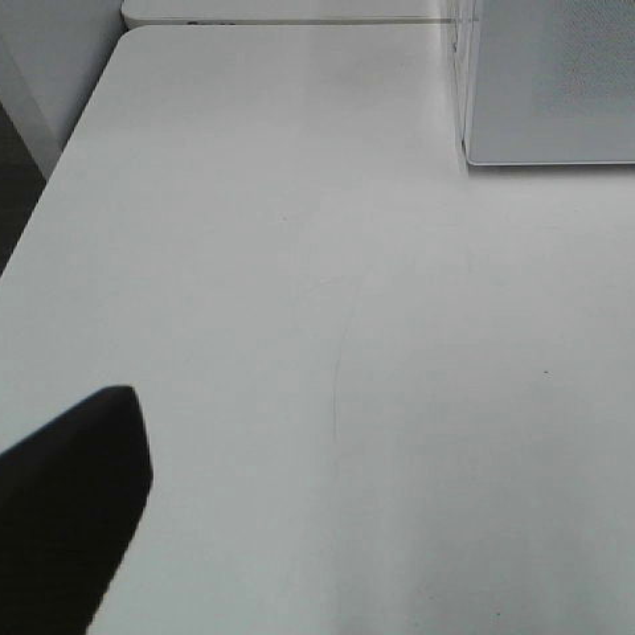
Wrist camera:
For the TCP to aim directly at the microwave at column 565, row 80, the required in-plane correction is 0.122m right and 0.045m up.
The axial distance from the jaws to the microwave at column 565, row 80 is 0.389m.
